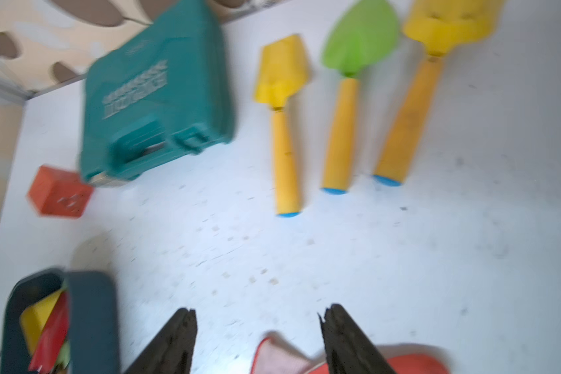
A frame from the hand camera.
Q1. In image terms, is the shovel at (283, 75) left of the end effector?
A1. no

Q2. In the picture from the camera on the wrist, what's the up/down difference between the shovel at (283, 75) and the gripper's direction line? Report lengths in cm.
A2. up by 8.7

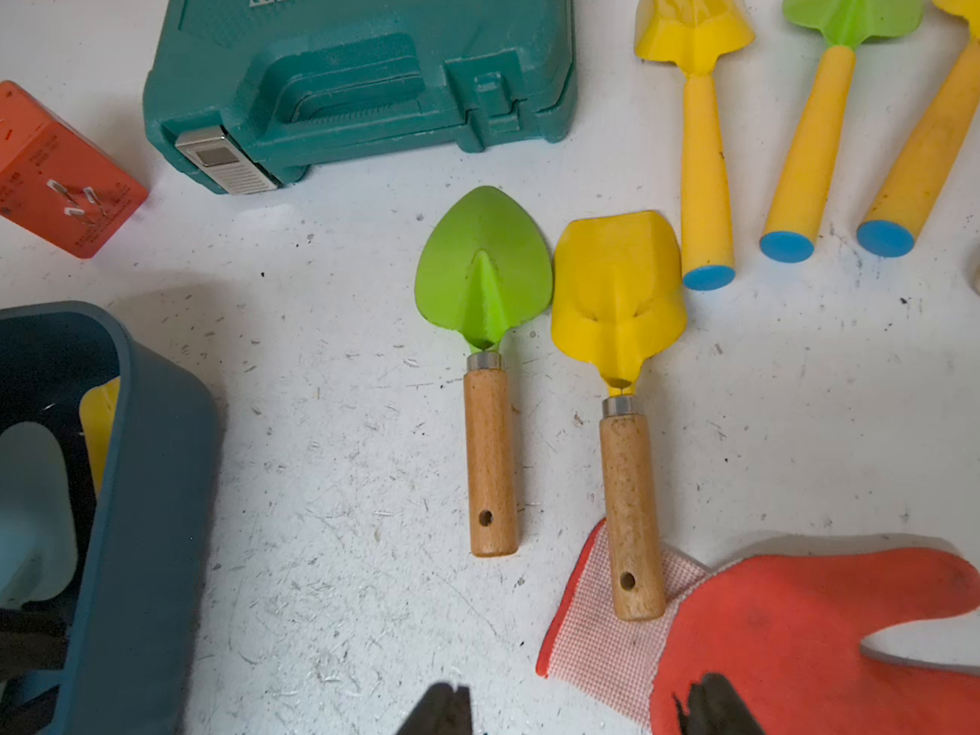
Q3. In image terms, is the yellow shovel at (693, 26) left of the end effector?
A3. no

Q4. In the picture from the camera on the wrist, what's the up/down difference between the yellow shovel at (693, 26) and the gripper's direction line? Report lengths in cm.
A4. up by 14.4

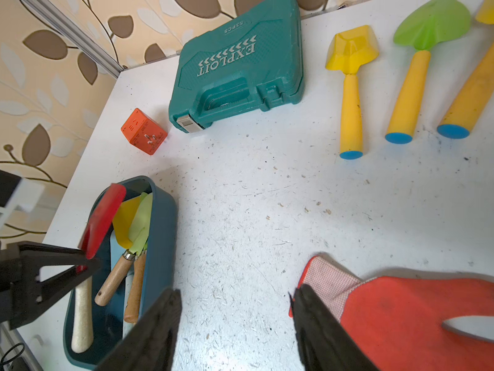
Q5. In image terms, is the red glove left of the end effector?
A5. no

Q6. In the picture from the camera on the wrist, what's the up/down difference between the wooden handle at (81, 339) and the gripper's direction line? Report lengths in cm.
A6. down by 21.0

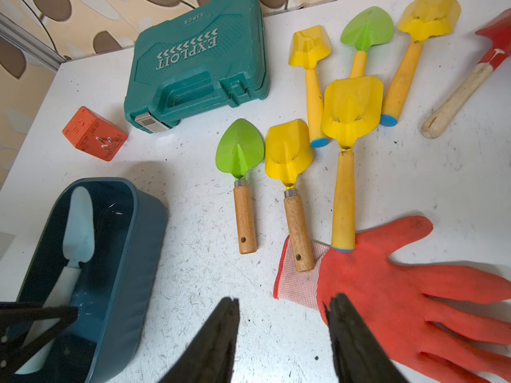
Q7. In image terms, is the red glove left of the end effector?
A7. no

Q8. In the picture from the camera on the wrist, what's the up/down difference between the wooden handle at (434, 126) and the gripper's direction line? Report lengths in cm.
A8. up by 3.7

